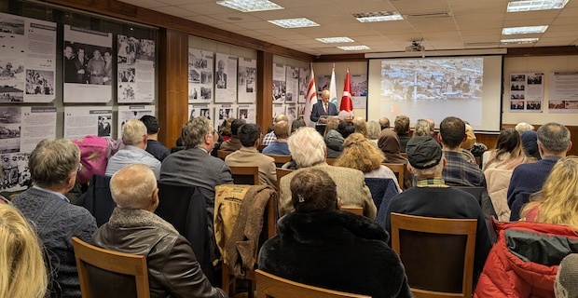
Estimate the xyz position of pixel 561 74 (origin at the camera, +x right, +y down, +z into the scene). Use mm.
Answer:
(6162, -1675, 10531)

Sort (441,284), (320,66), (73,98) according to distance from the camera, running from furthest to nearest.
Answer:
(320,66) > (73,98) > (441,284)

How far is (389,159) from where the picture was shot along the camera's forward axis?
15.6ft

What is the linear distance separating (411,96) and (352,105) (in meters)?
1.57

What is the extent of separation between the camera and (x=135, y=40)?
6.59m

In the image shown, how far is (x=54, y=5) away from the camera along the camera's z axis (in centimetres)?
526

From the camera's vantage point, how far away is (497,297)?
183cm

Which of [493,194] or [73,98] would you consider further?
[73,98]

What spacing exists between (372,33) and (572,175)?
6785 mm

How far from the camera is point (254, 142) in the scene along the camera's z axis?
3945mm

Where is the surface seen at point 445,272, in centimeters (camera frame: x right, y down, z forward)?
(78, 62, 232)

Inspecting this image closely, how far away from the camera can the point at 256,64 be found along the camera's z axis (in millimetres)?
9828

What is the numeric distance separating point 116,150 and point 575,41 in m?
9.48

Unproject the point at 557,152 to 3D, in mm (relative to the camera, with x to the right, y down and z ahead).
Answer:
(1799, 22, 3117)

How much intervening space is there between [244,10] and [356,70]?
251 inches

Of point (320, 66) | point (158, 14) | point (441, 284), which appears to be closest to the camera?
point (441, 284)

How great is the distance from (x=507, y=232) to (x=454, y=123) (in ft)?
5.55

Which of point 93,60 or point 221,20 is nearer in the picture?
point 93,60

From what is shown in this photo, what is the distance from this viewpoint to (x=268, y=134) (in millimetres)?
6281

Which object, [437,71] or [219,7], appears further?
[437,71]

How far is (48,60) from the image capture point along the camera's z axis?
525 cm

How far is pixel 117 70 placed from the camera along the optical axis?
20.5 feet

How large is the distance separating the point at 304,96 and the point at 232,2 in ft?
21.5
